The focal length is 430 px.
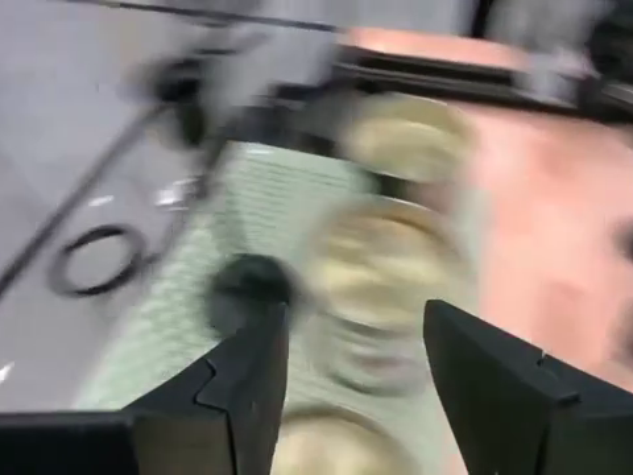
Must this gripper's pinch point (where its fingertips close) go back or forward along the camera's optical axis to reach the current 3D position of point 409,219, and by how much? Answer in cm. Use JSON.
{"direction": "forward", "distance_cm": 11.0}

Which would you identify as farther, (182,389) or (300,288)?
(300,288)

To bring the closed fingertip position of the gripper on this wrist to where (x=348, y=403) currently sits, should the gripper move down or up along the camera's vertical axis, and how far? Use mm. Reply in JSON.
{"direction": "down", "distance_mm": 76}

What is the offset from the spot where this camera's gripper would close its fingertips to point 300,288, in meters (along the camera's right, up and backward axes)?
(-0.021, -0.014, -0.181)

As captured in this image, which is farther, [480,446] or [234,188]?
[234,188]

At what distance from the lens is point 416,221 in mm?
219

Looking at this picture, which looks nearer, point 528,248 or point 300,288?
point 300,288

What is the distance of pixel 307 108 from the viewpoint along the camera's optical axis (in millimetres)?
500

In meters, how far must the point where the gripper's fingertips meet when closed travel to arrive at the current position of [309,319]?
0.173

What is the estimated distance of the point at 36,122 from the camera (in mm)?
2069

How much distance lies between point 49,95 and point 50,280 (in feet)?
3.956

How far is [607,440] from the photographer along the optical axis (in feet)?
0.158

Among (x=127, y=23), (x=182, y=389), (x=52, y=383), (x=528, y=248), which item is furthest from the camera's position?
(x=127, y=23)

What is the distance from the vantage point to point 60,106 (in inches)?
84.07

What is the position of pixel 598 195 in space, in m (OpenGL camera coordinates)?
(0.338, 0.050, -0.511)

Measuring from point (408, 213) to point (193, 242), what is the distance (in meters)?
0.172

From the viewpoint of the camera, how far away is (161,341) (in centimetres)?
27.4

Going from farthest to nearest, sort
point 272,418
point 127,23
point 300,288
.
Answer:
point 127,23, point 300,288, point 272,418

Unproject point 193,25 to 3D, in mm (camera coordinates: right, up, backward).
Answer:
(-741, 1270, -2552)

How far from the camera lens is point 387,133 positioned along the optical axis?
28.1 cm

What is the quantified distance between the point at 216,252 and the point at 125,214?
1.535 meters

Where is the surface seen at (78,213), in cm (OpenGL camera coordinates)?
(-95.6, 9.8, -169.6)

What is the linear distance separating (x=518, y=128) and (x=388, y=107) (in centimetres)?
39.3

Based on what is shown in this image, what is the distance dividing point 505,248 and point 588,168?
18.1 centimetres

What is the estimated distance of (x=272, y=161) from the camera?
1.216 feet

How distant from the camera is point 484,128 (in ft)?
1.944

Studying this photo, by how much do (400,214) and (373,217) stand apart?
1.4cm
